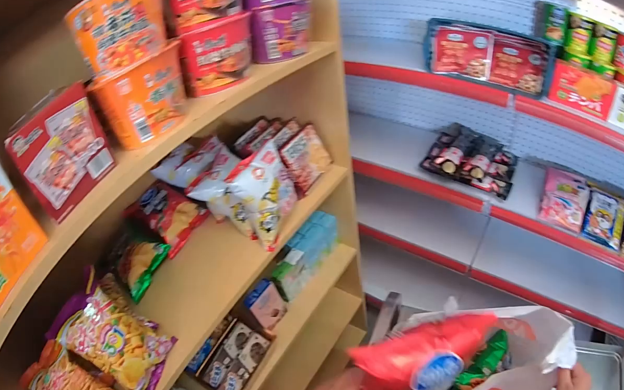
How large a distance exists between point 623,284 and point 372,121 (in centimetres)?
120.2

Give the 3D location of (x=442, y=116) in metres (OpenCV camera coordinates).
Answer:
(0.447, -0.288, 1.048)

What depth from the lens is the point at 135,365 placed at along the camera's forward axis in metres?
0.406

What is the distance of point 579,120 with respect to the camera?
0.517 metres

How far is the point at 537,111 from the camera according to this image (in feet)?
1.830

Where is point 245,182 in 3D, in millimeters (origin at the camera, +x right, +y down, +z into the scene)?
(-117, -23, 559)

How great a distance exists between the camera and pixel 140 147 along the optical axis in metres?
0.369

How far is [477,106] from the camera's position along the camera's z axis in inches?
36.93

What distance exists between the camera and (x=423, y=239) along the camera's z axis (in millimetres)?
1156

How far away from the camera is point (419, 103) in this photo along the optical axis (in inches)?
42.37

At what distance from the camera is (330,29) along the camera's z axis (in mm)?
556

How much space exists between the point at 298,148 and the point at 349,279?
54.5 cm

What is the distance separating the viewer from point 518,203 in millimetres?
739

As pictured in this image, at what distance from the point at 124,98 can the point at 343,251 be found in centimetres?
79.2

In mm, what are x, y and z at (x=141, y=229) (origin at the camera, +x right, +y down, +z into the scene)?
(-382, 61, 638)
